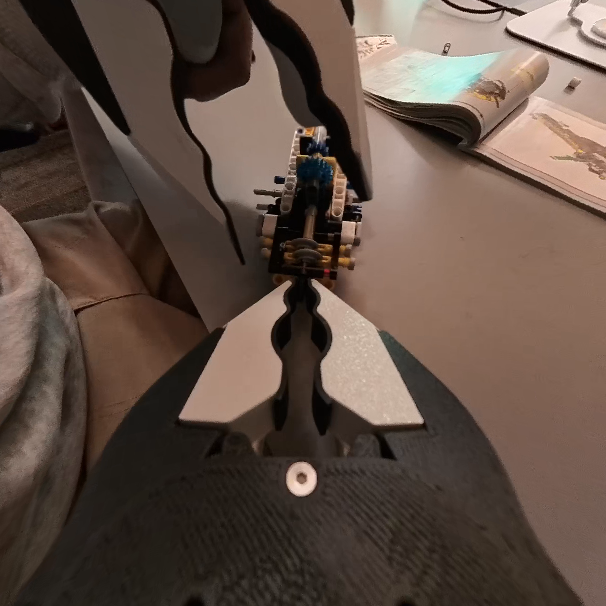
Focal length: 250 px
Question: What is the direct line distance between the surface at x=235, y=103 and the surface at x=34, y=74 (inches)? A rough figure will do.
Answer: 7 in

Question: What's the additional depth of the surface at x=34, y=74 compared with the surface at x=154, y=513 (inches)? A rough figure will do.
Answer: 5 in

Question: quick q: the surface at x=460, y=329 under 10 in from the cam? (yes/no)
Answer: yes

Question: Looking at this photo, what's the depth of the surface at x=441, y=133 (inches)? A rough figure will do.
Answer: 10 in

